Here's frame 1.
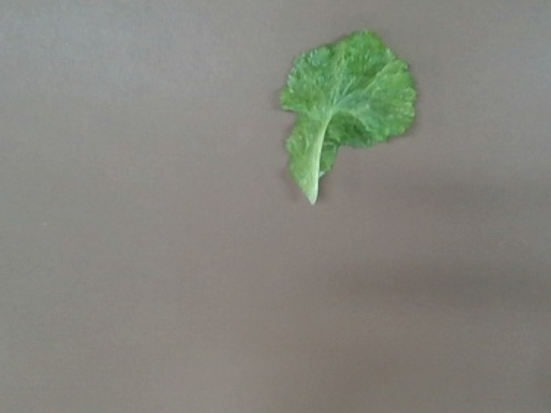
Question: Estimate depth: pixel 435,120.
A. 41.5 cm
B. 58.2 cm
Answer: B

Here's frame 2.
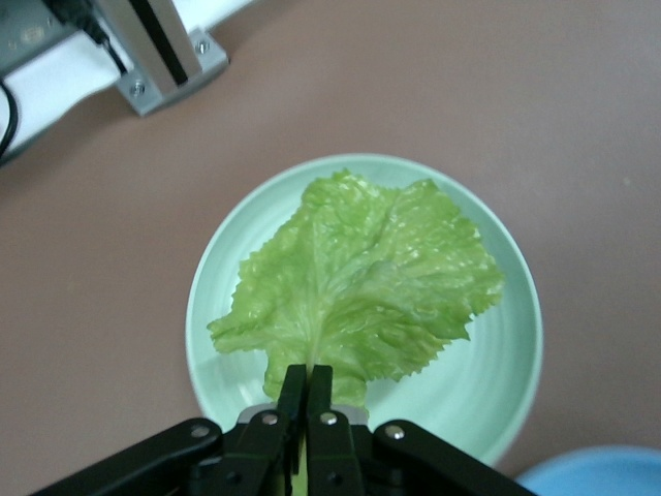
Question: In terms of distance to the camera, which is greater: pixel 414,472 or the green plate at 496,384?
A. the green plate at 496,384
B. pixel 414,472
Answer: A

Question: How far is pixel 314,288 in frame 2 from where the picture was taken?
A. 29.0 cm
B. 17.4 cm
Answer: B

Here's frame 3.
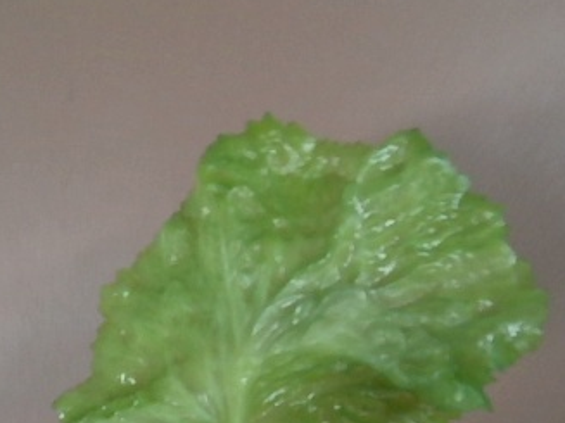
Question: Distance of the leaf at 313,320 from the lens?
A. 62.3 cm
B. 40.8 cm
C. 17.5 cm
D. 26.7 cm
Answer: C

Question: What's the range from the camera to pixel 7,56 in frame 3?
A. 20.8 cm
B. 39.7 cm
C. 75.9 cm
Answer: B

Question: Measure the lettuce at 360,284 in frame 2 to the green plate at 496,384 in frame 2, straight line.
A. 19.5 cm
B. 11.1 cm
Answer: B

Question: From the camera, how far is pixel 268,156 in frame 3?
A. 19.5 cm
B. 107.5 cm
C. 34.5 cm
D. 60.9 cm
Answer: A

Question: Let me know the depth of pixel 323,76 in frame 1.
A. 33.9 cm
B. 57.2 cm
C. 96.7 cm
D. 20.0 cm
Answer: B

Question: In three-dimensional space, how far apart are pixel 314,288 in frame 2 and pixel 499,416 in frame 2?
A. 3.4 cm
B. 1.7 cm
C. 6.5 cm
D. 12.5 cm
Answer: D

